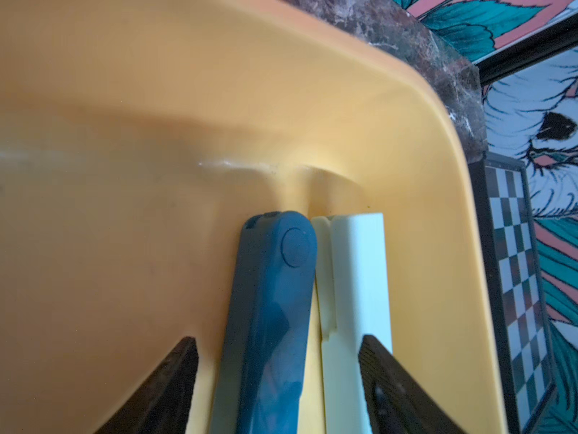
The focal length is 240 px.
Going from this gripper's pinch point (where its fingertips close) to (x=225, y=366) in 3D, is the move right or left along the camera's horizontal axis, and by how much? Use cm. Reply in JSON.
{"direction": "left", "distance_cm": 2.3}

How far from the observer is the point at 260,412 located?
9.5cm

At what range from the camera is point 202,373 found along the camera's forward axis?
10.9cm

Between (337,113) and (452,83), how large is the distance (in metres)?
0.296

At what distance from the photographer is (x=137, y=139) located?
0.092 m

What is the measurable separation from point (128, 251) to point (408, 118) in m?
0.133

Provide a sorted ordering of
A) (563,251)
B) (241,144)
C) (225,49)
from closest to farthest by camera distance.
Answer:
(225,49), (241,144), (563,251)

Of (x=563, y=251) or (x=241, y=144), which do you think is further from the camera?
(x=563, y=251)

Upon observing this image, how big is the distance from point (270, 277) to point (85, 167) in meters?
0.082

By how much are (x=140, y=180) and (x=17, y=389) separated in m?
0.075

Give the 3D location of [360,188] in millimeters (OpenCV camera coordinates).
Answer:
(45, -17, 158)

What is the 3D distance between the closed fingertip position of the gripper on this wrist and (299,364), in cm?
1.9

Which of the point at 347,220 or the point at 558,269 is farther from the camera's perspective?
the point at 558,269

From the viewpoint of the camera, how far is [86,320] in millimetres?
87

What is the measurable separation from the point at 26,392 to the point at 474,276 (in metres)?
0.179

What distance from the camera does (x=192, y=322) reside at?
0.354 ft

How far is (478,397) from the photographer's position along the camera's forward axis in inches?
4.78

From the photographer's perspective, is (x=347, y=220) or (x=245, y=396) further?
(x=347, y=220)

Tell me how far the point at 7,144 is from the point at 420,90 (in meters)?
0.151

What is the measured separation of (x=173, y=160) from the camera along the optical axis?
4.14 inches

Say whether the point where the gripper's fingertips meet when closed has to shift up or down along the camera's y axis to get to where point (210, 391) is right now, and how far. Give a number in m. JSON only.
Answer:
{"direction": "down", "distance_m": 0.026}

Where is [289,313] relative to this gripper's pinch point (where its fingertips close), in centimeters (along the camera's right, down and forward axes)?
(0.5, -0.9, 1.0)

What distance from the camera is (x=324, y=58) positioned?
0.075 m

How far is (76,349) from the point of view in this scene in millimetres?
85

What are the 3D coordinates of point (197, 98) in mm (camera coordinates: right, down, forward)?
(-31, -37, 79)

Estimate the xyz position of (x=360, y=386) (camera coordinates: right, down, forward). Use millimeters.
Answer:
(34, 77, 122)

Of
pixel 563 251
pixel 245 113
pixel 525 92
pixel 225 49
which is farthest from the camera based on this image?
pixel 525 92
